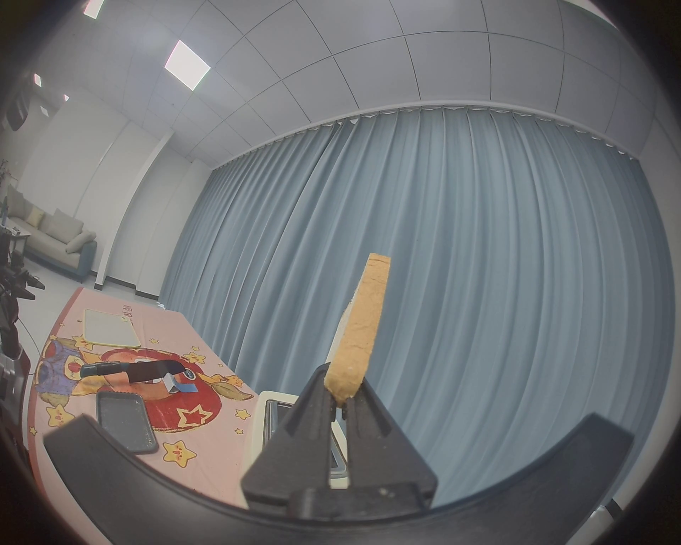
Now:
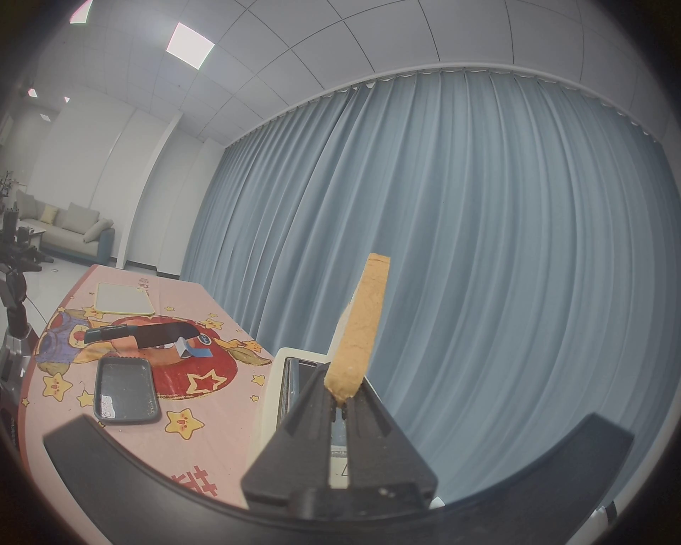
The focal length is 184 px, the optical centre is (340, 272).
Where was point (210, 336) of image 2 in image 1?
[194, 371]
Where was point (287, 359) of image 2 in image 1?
[268, 401]
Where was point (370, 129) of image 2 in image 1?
[351, 166]
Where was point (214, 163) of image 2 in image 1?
[200, 185]
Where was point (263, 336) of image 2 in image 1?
[242, 366]
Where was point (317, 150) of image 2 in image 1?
[300, 184]
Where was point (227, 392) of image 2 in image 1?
[214, 426]
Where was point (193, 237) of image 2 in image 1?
[174, 258]
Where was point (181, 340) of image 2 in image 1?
[168, 375]
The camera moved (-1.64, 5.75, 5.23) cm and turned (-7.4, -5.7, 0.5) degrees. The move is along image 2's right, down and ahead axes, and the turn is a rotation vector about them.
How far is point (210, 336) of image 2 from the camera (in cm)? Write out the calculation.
Match in image 1: (194, 371)
Lens distortion: too large to triangulate
Estimated depth: about 45.4 cm
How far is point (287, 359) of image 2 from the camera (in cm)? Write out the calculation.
Match in image 1: (268, 401)
Lens distortion: too large to triangulate
Estimated depth: about 23.1 cm
